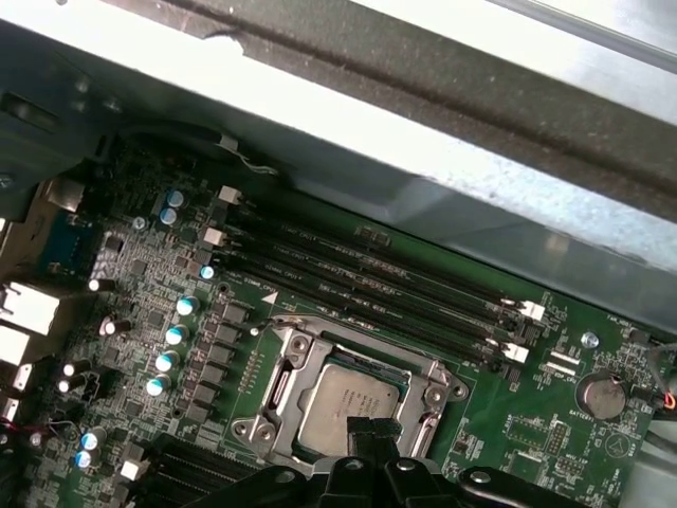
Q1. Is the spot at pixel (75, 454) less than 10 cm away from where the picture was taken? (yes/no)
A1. No

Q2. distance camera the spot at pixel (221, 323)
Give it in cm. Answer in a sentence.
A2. I'd say 20.2 cm.

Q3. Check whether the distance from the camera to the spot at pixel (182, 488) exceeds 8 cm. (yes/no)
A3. Yes

